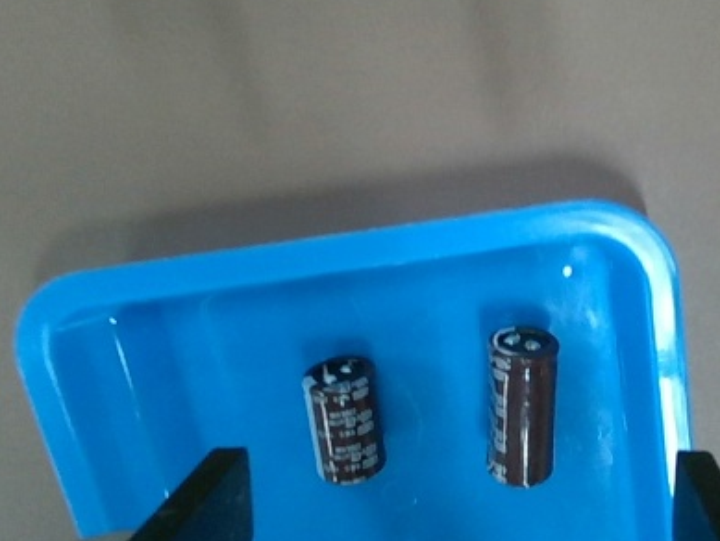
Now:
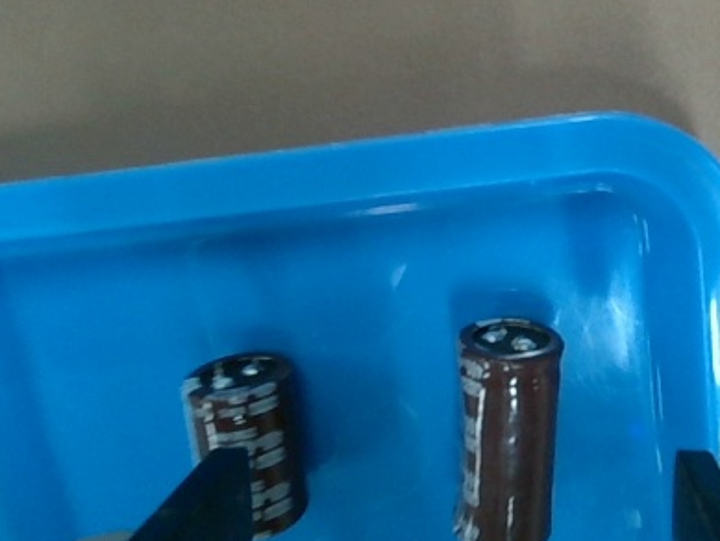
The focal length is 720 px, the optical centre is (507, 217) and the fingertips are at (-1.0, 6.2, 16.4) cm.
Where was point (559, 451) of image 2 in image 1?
[557, 415]
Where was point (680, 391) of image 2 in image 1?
[636, 372]
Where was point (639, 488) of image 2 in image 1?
[610, 438]
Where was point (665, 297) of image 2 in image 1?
[625, 311]
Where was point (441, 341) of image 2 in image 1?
[473, 342]
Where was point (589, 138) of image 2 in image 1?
[573, 218]
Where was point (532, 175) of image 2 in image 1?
[535, 240]
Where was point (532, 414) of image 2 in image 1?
[539, 391]
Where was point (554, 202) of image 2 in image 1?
[548, 250]
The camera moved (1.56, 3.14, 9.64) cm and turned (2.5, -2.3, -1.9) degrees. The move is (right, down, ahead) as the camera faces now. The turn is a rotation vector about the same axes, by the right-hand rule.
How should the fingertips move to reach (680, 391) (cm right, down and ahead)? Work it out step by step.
Match in image 1: (636, 372)
Lens distortion: small
With the camera's turn undone = (636, 372) rotated by (-2.5, 2.3, 1.9) degrees = (662, 411)
Shift in y = 411 - 391 = 20 px
Pixels from centre = 411 - 217 = 194 px
Depth = (focal length * move down - pixels from centre * move ahead) / shift = (720 * 3.14 - 194 * 9.64) / 20 = (2260.8 - 1870.16) / 20 = 390.64 / 20 = 19.5 cm
Right of the camera = (x - centre x) * depth / focal length = (680 - 507) * 19.5 / 720 = 4.7 cm
Down from the camera = (y - centre y) * depth / focal length = (391 - 217) * 19.5 / 720 = 4.7 cm
From the fingertips = (right, down, depth) - fingertips = (4.7, 4.7, 19.5) - (-1.0, 6.2, 16.4) = (5.7, -1.5, 3.1) cm
Between the fingers? no
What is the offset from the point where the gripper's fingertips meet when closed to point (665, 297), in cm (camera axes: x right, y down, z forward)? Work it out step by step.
Match in image 1: (625, 311)
Lens distortion: small
With the camera's turn undone = (625, 311) rotated by (-2.5, 2.3, 1.9) degrees = (652, 348)
Shift in y = 348 - 297 = 51 px
Pixels from centre = 348 - 217 = 131 px
Depth = (focal length * move down - pixels from centre * move ahead) / shift = (720 * 3.14 - 131 * 9.64) / 51 = (2260.8 - 1262.84) / 51 = 997.96 / 51 = 19.6 cm
Right of the camera = (x - centre x) * depth / focal length = (665 - 507) * 19.6 / 720 = 4.3 cm
Down from the camera = (y - centre y) * depth / focal length = (297 - 217) * 19.6 / 720 = 2.2 cm
From the fingertips = (right, down, depth) - fingertips = (4.3, 2.2, 19.6) - (-1.0, 6.2, 16.4) = (5.3, -4.0, 3.2) cm
Between the fingers? no
